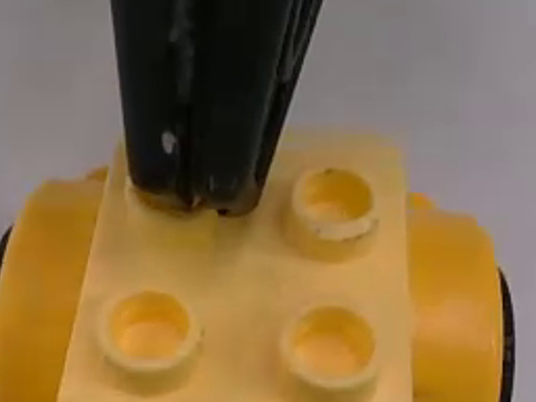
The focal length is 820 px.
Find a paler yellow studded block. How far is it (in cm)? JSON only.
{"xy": [239, 396], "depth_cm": 7.1}
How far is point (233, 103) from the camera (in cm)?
6.9
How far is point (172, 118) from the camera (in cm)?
7.2
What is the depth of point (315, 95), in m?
0.150
